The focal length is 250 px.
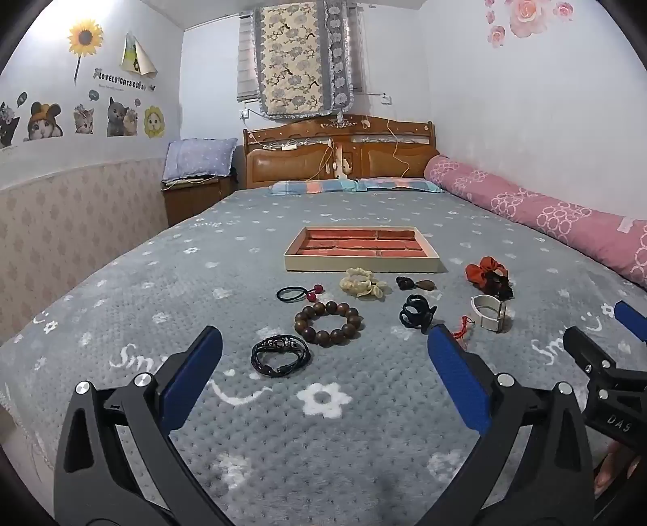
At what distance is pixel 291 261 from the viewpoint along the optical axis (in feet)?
1.73

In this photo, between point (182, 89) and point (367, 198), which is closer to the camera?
point (367, 198)

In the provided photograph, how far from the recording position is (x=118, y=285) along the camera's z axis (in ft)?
1.46

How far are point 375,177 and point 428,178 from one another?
456mm

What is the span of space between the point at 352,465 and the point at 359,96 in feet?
8.16

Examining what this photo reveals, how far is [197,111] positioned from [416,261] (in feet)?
8.38

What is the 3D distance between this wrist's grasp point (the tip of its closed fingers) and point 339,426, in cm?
13.7

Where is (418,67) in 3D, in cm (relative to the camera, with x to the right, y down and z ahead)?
(94.8, -190.3, 182.7)

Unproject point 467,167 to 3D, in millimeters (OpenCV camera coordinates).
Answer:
(1072, -673, 1559)

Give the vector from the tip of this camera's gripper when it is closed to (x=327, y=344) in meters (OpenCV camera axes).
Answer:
(0.006, 0.080, 0.189)

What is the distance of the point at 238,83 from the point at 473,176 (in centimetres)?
218.4

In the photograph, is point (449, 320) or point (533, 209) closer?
point (449, 320)

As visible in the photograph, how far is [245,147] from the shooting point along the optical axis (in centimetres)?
208.7

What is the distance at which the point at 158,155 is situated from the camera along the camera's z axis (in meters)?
1.73

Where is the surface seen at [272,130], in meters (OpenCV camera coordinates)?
(-0.471, -1.172, 2.069)

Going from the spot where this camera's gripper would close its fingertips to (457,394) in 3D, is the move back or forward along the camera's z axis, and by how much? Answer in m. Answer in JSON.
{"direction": "back", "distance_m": 0.058}

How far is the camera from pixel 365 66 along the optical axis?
72.90 inches

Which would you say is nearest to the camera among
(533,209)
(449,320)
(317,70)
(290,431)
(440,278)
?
(290,431)

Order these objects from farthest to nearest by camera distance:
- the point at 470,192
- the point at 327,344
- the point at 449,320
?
the point at 470,192 > the point at 449,320 > the point at 327,344

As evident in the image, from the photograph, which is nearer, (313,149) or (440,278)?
(440,278)

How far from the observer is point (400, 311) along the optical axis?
0.35 metres

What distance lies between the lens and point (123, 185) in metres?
1.33

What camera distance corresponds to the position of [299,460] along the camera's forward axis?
15.8 centimetres

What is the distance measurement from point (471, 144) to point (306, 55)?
1.64 metres

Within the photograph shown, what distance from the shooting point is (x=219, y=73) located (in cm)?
184.0

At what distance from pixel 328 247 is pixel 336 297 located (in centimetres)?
24.3

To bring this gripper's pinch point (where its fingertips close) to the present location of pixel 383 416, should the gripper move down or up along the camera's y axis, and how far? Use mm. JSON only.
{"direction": "down", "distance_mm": 116}
